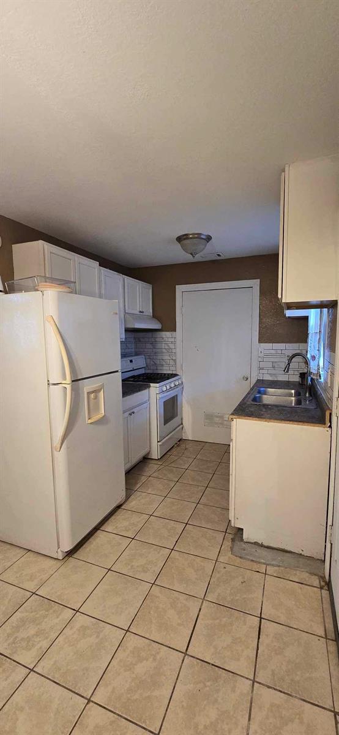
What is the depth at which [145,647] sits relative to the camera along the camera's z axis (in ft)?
4.59

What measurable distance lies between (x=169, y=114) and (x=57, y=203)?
1113 millimetres

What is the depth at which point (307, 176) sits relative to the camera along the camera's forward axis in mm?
1653

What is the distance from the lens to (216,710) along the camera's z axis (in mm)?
1167

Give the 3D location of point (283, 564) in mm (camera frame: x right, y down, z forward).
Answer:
(681, 1175, 1880)

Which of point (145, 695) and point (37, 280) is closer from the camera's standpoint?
point (145, 695)

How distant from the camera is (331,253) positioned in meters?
1.65

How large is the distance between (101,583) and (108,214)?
2388mm

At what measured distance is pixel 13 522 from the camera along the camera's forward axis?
81.6 inches

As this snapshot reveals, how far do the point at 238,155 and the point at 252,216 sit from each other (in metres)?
0.86

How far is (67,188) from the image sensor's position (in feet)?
6.24

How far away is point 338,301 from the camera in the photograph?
165cm

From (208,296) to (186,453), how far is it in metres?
1.88

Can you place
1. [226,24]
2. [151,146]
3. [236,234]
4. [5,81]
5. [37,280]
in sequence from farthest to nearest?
[236,234] → [37,280] → [151,146] → [5,81] → [226,24]

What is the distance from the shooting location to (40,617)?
5.14ft

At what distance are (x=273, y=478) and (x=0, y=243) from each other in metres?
2.45

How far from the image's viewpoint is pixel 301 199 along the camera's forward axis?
5.48 ft

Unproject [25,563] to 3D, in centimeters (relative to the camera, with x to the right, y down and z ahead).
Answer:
(-89, 121, 194)

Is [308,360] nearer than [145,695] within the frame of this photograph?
No

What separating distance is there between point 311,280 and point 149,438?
230 centimetres

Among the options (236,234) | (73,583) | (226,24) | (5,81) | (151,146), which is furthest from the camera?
(236,234)

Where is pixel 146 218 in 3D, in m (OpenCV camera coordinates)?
(-0.18, -1.13, 2.41)

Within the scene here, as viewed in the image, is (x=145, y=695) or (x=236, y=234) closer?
(x=145, y=695)
